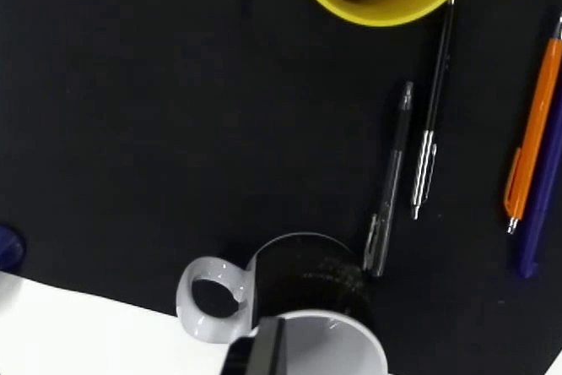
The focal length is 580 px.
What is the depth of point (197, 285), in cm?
40.5
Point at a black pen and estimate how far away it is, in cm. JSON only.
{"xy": [375, 257], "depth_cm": 39.3}
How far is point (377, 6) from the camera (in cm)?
27.7
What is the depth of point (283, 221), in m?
0.383
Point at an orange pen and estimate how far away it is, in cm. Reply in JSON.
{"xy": [517, 189], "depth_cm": 37.2}
